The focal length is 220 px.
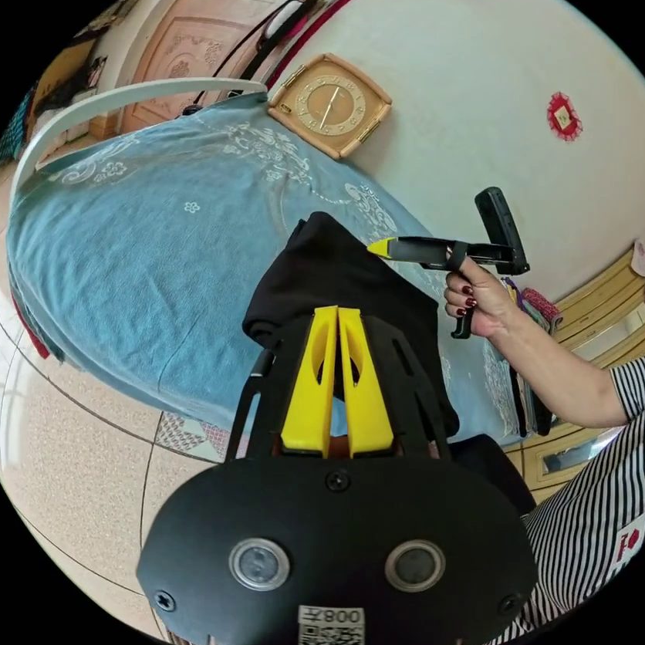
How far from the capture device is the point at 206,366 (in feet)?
0.683

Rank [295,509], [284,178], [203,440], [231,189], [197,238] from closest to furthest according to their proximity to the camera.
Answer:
[295,509] < [197,238] < [231,189] < [284,178] < [203,440]

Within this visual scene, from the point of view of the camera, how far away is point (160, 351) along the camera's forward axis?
18.8 centimetres

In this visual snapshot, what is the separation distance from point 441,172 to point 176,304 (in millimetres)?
1189

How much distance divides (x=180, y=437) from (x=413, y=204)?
143.4 centimetres

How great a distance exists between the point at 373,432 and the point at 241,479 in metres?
0.042

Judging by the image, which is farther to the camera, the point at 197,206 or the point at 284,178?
the point at 284,178

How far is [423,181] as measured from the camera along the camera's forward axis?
873mm

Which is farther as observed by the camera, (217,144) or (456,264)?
(217,144)

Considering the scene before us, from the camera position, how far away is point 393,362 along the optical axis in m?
0.087

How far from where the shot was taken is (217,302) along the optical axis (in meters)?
0.237

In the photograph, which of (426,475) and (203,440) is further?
(203,440)

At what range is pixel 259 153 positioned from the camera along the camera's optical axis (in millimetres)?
440

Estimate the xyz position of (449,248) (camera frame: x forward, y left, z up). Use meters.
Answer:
(0.200, -0.135, 0.080)

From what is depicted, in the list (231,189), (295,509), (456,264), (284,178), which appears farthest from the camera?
(284,178)

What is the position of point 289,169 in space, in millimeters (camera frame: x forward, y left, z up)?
(485, 92, 398)

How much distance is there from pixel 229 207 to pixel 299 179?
0.272 m

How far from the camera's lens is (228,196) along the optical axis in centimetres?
31.9

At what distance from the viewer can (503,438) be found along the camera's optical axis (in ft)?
2.209

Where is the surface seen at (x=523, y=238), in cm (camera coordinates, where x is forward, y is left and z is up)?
(95.3, -127.6, 53.6)

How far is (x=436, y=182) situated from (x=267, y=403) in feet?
4.002

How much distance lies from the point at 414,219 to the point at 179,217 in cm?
104.4

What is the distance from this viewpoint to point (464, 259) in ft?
0.650
